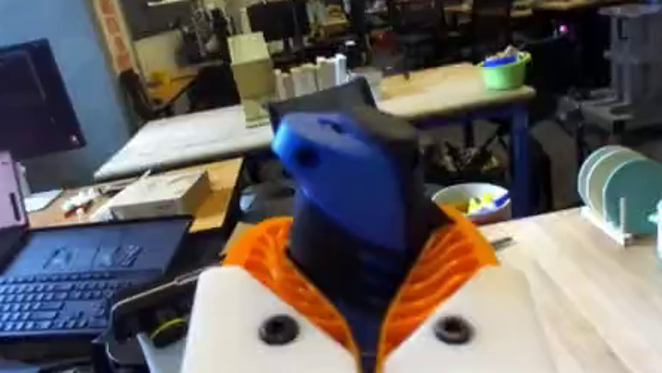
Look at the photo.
Operator: Of the point at 11,179 and the point at 256,11, which has the smaller depth?
Robot: The point at 11,179 is closer to the camera.
Operator: Guess how far the point at 525,66 is from the lens.
Robot: I'd say 2.33 m.
Operator: Is the point at 323,75 more than 1.3 m from where the picture was taken? Answer yes or no.
Robot: yes
Operator: How far from the point at 525,66 is the point at 11,179?
Robot: About 1.98 m.
Operator: Does the point at 592,2 appear deeper in the image than the point at 548,162? Answer yes or no.
Robot: yes
